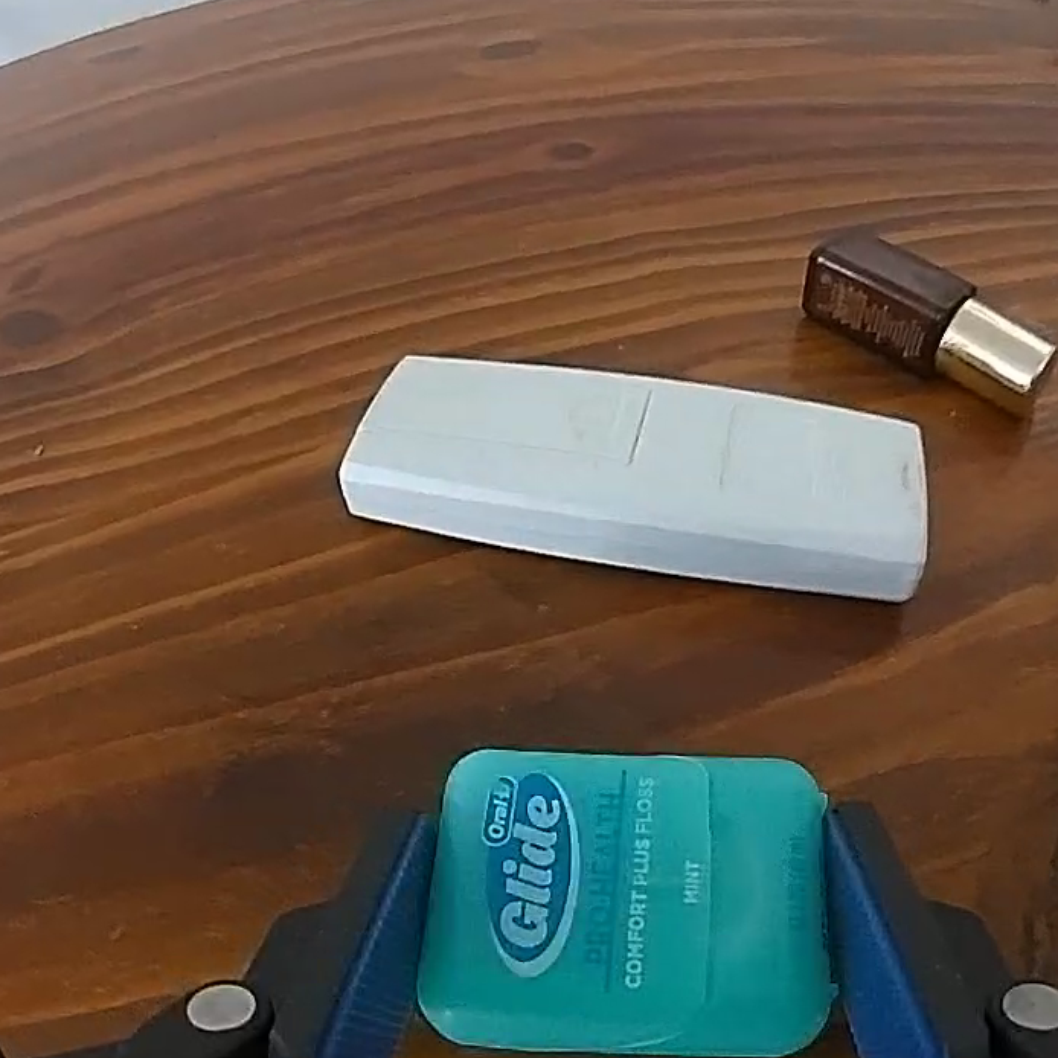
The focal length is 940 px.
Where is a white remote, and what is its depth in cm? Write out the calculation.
Position in the image: (636, 485)
Edges: (352, 434), (928, 513)
Size in pixels = √((928 − 352)² + (513 − 434)²) = 581 px
Real size ≈ 10.3 cm
Depth = focal length × real size ÷ size in pixels = 940 × 10.3 ÷ 581 = 16.7 cm
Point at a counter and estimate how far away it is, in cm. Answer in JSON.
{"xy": [26, 485], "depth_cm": 18.1}
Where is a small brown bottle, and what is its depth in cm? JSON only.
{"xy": [933, 325], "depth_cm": 19.0}
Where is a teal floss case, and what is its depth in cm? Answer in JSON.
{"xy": [628, 912], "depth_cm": 10.9}
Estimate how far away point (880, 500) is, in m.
0.155
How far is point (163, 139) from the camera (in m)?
0.296
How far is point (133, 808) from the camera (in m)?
0.134
